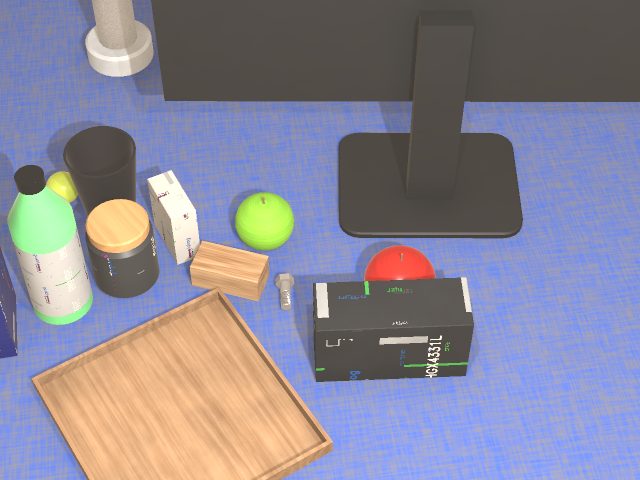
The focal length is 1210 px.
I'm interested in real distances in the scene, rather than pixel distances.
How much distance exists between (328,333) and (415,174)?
0.914 feet

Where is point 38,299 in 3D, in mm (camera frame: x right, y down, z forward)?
(-309, 65, 1329)

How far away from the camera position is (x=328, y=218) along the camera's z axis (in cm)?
146.0

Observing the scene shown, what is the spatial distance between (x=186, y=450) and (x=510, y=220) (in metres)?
0.478

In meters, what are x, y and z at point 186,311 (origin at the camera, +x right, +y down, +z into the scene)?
(-0.150, 0.080, 1.359)

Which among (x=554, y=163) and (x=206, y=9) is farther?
(x=554, y=163)

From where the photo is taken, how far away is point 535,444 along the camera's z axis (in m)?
1.260

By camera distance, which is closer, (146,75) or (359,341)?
(359,341)

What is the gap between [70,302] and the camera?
1335 mm

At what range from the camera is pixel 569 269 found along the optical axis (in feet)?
4.623

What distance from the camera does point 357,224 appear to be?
144.1 cm

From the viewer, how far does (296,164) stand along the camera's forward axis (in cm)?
151.7

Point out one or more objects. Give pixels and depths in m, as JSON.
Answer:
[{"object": "bottle", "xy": [49, 249], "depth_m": 1.260}, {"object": "jar", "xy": [122, 248], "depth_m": 1.314}]

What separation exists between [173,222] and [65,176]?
179 mm

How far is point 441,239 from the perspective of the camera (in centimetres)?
143.9

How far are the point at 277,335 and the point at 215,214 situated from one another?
0.642ft

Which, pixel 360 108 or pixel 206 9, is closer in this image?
pixel 206 9

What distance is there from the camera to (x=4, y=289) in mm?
1303
